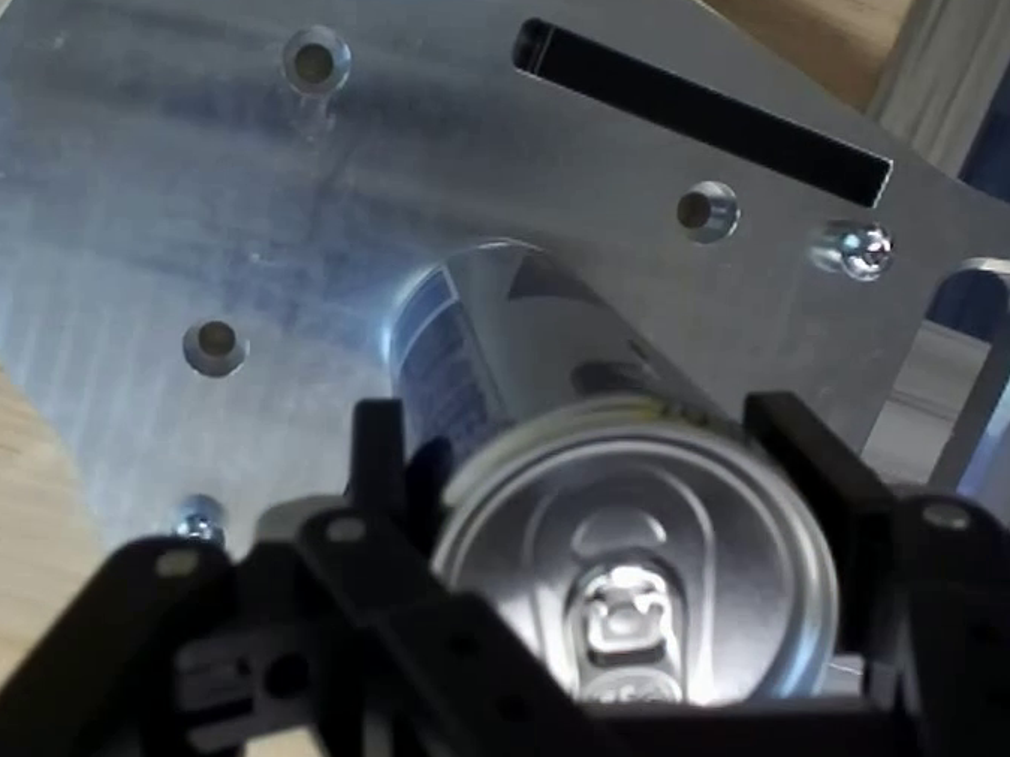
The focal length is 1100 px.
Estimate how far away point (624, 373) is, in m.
0.156
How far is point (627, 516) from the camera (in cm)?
13.9
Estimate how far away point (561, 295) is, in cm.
20.5
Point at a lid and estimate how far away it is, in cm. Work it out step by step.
Position in the image: (636, 540)
Endpoints: (439, 547), (831, 558)
Size in the image = √((831 - 439)² + (558 - 547)²) = 392 px
True size ≈ 5.1 cm
Distance from the camera = focal length × true size / size in the image = 1100 × 5.1 / 392 = 14.3 cm
